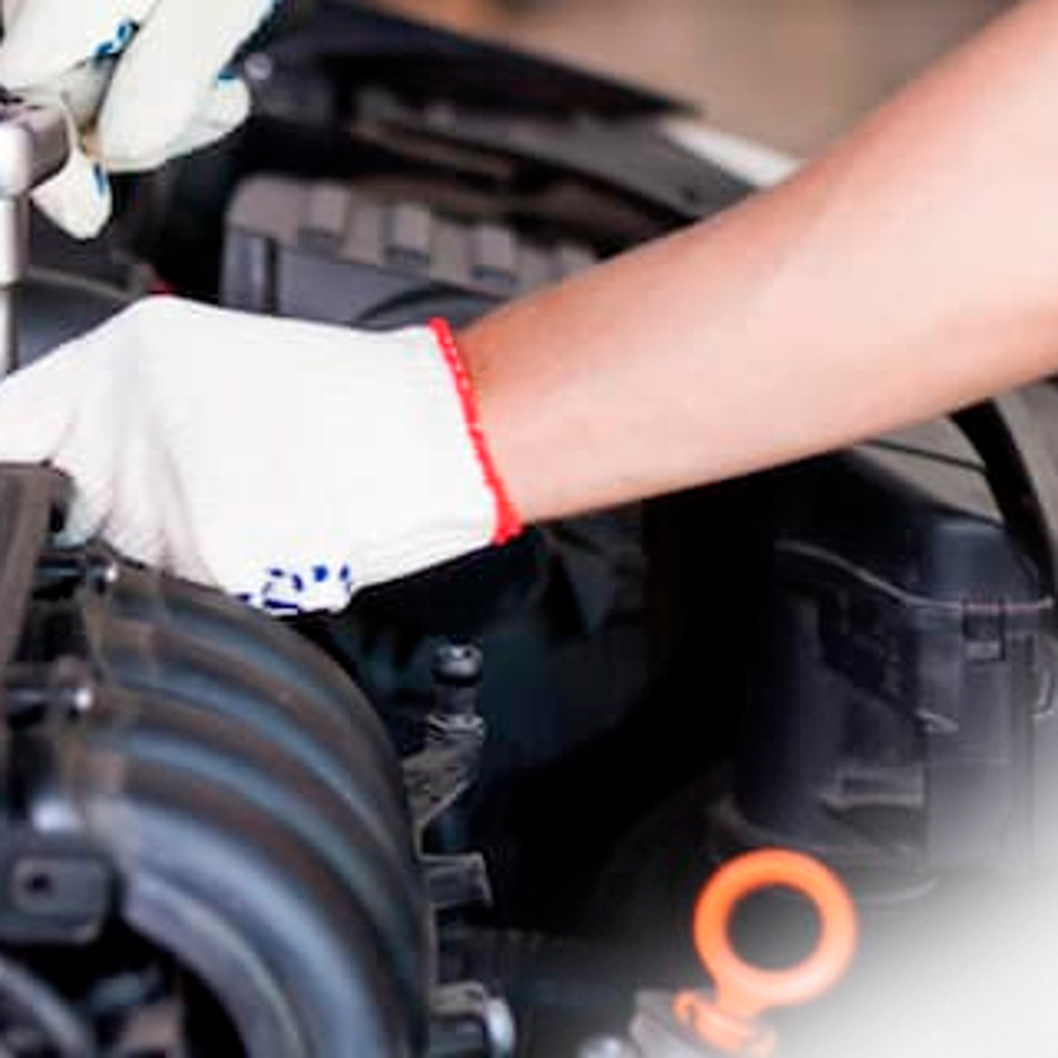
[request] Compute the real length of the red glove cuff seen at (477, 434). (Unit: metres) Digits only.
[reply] 0.08
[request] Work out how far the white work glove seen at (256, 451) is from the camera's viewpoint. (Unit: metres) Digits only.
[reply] 1.52
